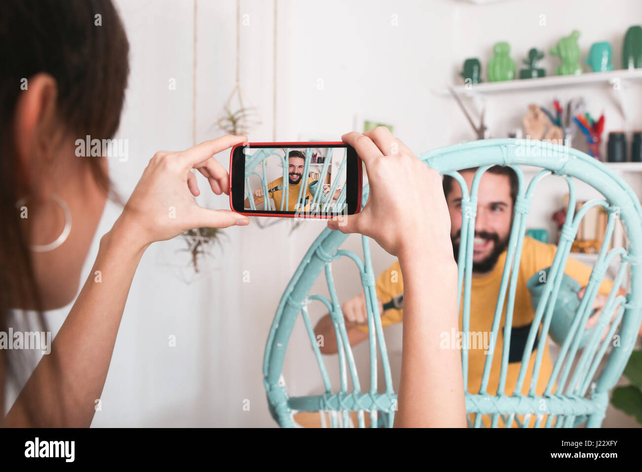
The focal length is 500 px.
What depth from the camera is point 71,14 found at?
57 centimetres

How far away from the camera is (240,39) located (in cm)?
145

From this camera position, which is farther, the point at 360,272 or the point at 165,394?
the point at 165,394

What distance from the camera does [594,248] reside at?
1.95m

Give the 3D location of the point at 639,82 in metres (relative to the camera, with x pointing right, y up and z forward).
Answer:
(1.29, 0.62, 2.02)

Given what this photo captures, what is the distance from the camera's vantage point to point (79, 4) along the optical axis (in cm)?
58

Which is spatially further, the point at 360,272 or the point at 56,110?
the point at 360,272

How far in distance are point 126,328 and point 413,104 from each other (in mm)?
1550

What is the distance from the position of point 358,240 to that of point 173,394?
82 centimetres

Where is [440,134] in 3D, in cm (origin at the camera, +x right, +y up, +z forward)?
(58, 49, 241)

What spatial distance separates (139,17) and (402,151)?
0.92m

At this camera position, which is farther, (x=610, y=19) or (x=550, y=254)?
(x=610, y=19)

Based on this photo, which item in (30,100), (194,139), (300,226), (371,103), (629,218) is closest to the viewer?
(30,100)

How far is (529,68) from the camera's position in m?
2.17

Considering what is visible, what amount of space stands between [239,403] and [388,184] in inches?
47.9

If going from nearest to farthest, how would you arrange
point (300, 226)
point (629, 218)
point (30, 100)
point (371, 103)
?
point (30, 100) → point (629, 218) → point (300, 226) → point (371, 103)

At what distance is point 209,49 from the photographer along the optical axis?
135cm

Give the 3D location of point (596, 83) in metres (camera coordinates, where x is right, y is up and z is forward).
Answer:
(1.16, 0.64, 2.11)

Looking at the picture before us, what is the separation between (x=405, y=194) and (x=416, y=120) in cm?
183

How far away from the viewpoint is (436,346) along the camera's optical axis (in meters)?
0.46

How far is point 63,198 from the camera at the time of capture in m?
0.81

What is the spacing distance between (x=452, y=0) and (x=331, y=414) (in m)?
2.25

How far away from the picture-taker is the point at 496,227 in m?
1.52
